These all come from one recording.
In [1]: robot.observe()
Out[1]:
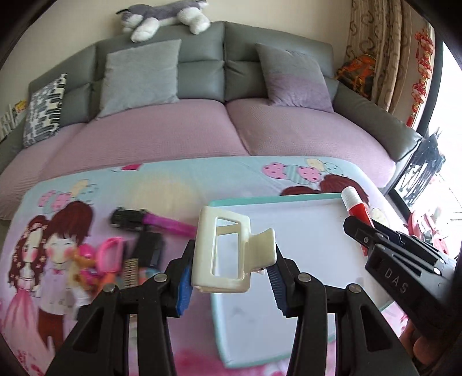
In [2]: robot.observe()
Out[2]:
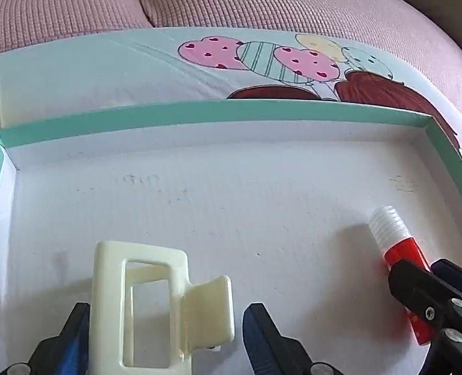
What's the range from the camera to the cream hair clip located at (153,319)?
I'd estimate 12 cm.
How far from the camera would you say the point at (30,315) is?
Maybe 11 cm.
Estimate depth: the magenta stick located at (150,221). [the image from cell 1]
I'd say 24 cm.
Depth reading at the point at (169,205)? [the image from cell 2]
About 15 cm from the camera.
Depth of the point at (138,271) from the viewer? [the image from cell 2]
Around 10 cm.
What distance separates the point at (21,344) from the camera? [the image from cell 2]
Its depth is about 10 cm.
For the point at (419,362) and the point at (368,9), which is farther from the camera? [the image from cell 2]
The point at (368,9), by depth.
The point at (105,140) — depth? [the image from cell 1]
46 cm, roughly.
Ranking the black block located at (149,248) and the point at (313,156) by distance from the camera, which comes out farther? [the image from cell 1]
The point at (313,156) lies farther out.
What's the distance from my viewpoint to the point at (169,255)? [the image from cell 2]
I'd say 11 cm.
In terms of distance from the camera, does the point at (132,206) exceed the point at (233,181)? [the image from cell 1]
no
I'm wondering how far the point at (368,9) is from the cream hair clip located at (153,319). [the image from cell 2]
Approximately 59 cm.
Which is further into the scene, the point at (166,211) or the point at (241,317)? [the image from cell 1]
The farther one is the point at (166,211).
